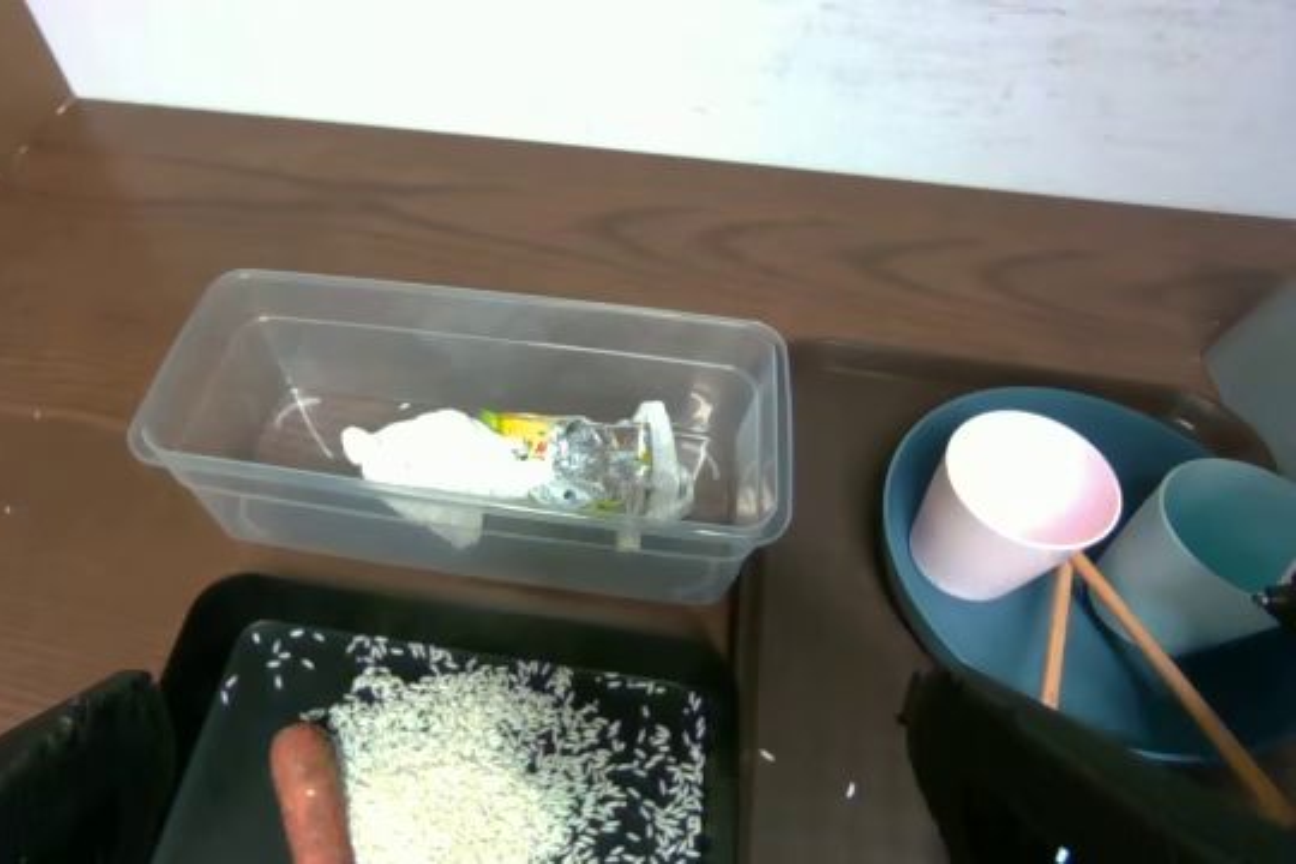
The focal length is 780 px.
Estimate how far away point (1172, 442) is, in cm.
41.9
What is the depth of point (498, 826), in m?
0.356
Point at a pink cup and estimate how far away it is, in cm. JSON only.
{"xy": [1021, 502], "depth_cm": 38.9}
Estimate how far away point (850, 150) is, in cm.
61.7
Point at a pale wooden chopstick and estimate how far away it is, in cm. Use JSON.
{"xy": [1059, 656], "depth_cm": 38.3}
